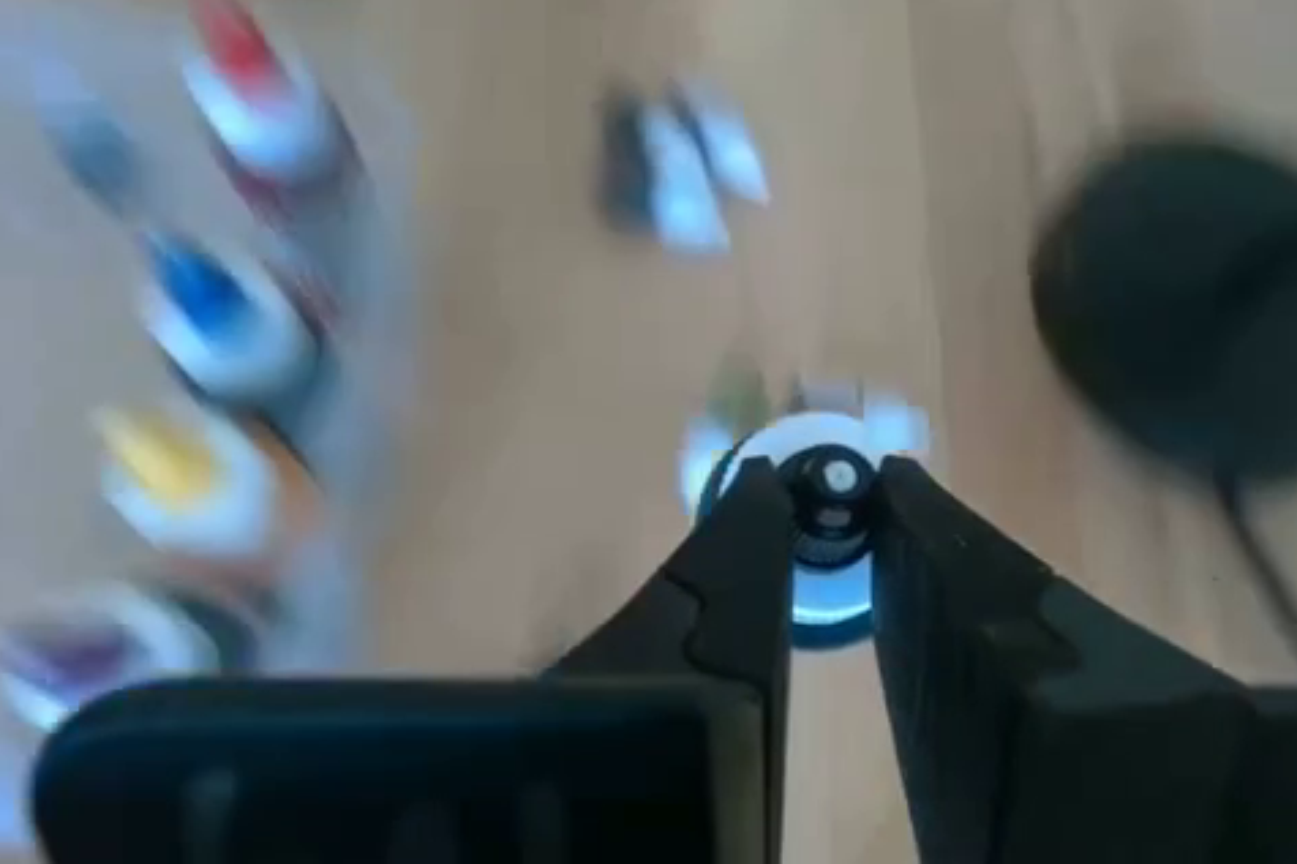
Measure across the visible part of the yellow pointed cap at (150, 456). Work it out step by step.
Actual span ≈ 1.4 cm
Edge pixels: (129, 476), (185, 424)
Span in the image = sqrt((185 - 129)^2 + (476 - 424)^2) = 76 px
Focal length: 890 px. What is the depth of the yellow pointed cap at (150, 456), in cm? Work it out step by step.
Distance = focal length * actual span / span in the image = 890 * 1.4 / 76 = 16.4 cm
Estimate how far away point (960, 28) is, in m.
0.400
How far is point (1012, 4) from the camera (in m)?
0.411
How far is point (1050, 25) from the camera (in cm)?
40.9
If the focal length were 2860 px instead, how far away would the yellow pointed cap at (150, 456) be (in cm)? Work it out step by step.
Distance = focal length * actual span / span in the image = 2860 * 1.4 / 76 = 52.7 cm
